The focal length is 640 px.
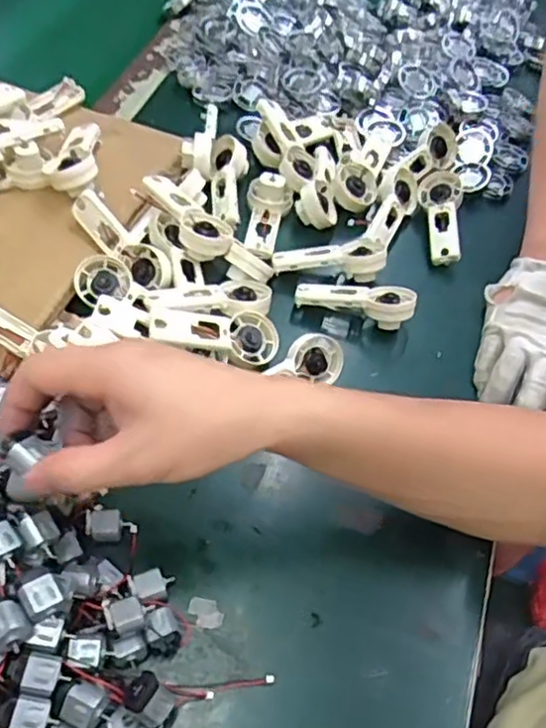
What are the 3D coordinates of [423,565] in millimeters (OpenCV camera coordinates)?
(99, 133, 405)

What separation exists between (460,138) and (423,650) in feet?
1.60

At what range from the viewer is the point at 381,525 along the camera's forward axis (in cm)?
41.9

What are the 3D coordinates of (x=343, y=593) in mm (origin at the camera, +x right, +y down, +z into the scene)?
(44, 146, 390)

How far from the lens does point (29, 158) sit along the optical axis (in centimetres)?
54.4

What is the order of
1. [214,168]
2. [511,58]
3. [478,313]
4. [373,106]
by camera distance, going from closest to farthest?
[478,313] → [214,168] → [373,106] → [511,58]

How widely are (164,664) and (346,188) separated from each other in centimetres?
41.6

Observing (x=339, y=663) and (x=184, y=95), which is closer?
(x=339, y=663)

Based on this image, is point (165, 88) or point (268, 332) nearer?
point (268, 332)

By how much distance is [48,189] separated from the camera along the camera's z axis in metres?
0.55

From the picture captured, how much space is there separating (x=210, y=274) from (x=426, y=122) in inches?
10.83

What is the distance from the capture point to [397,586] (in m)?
0.40

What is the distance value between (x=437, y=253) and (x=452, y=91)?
0.674 ft

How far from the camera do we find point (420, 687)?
1.160ft

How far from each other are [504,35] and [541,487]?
0.61 m

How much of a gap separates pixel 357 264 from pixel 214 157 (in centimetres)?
17.2

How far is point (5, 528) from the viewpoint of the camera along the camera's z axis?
33.0 cm

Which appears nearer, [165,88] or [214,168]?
[214,168]

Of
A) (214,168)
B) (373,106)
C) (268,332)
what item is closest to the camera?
(268,332)

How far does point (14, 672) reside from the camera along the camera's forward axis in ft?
0.99

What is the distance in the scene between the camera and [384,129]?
64.3 cm

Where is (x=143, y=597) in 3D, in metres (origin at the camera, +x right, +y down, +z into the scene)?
(-0.075, 0.136, 0.362)

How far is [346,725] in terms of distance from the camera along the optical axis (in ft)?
1.11
